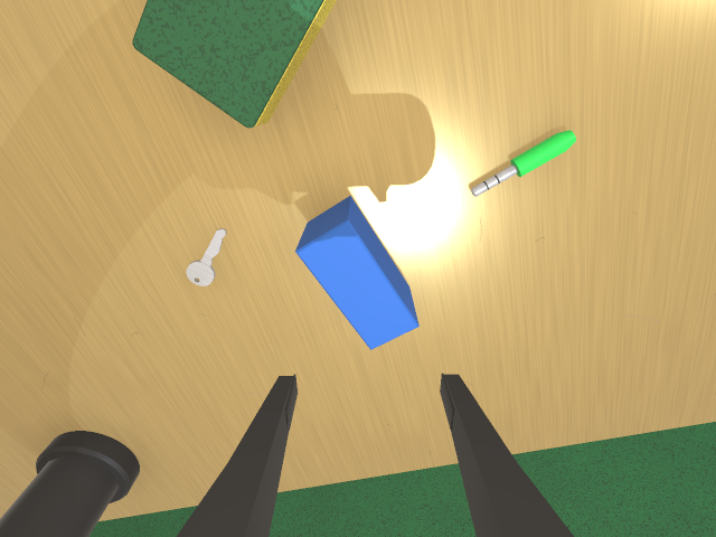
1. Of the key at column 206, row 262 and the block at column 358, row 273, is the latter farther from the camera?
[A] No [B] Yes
A
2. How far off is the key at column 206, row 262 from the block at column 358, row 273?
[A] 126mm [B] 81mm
A
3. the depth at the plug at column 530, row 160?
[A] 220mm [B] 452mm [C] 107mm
A
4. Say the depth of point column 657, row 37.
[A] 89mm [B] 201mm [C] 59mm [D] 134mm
B
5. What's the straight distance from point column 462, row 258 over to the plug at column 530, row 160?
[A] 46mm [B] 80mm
B
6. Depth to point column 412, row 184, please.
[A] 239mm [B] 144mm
A
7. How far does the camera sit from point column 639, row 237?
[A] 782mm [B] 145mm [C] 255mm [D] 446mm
C
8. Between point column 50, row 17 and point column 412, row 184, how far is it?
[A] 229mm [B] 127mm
A
